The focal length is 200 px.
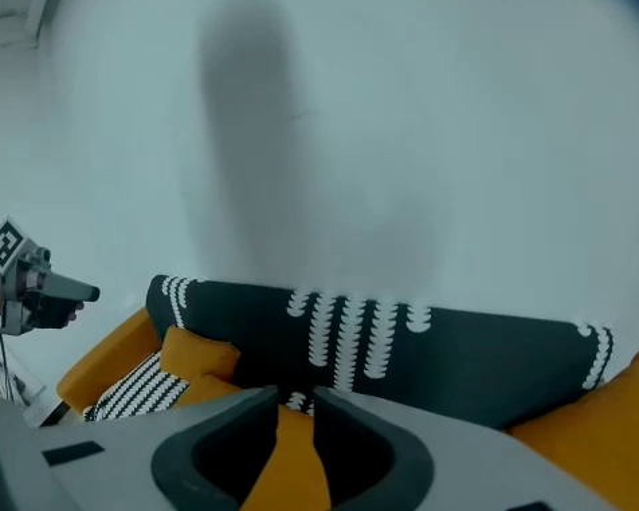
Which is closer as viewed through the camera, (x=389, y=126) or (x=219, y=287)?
(x=389, y=126)

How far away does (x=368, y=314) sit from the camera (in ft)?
1.34

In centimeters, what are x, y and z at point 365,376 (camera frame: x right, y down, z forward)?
(11.2, 26.8, 41.0)

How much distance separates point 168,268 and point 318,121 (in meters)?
0.76

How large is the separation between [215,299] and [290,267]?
0.29m

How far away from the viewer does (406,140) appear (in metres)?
0.30

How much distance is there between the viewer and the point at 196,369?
500 millimetres

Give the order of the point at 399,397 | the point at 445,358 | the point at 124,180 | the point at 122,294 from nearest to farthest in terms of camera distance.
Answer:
1. the point at 445,358
2. the point at 399,397
3. the point at 124,180
4. the point at 122,294

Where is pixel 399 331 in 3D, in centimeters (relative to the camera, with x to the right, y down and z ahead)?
(16.1, 14.6, 37.7)

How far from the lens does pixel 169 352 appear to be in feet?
1.84

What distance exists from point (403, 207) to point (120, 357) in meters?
1.13

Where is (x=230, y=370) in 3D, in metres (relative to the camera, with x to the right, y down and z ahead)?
(-0.267, 0.348, 0.515)

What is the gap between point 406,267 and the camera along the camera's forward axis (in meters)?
0.38

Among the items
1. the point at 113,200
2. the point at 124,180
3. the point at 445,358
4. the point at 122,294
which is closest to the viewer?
the point at 445,358

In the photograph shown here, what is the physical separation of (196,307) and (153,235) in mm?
343

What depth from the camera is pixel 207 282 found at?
2.007 feet

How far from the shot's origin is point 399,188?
1.087 ft

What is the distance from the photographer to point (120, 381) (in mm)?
515

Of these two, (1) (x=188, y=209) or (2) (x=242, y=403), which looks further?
(1) (x=188, y=209)

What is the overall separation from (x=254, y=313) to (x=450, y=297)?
18.15 inches

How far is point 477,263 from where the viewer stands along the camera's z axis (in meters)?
0.33

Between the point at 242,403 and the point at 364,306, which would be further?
the point at 364,306

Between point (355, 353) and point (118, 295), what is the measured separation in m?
1.42
